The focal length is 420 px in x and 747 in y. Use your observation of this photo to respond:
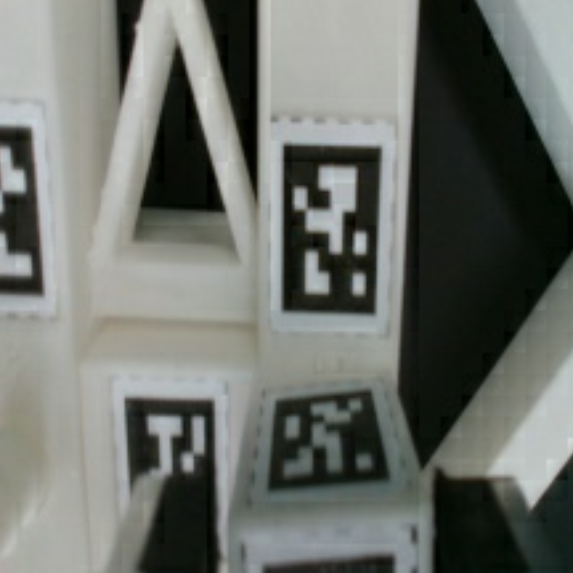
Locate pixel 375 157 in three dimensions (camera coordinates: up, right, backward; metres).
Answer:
(0.015, 0.018, -0.084)

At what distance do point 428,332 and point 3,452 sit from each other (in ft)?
0.529

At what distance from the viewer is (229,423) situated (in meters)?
0.093

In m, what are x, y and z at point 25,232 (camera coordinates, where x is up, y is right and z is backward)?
(0.006, -0.054, -0.088)

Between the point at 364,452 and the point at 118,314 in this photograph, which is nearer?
the point at 364,452

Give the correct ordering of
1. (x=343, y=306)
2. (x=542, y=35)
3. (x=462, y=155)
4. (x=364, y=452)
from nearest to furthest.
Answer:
1. (x=364, y=452)
2. (x=343, y=306)
3. (x=542, y=35)
4. (x=462, y=155)

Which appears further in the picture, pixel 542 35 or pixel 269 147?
pixel 542 35

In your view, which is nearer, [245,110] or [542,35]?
[542,35]

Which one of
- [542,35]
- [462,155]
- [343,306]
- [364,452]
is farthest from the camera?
[462,155]

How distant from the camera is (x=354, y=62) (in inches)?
3.20

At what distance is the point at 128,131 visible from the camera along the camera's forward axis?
0.309 ft

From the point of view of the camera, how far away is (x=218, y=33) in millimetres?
175

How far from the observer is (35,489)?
9.4 cm

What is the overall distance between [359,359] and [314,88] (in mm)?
33

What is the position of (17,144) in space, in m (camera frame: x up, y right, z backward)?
(0.016, -0.054, -0.086)

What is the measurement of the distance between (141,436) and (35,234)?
0.106 feet

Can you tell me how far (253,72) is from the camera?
177 millimetres

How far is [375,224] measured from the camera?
0.281 feet

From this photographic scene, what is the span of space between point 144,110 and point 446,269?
0.140 meters

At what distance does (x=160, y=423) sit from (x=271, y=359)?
1.04 inches

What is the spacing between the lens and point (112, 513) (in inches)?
3.83

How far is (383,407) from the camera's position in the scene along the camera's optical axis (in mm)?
79

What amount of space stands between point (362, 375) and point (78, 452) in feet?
0.210
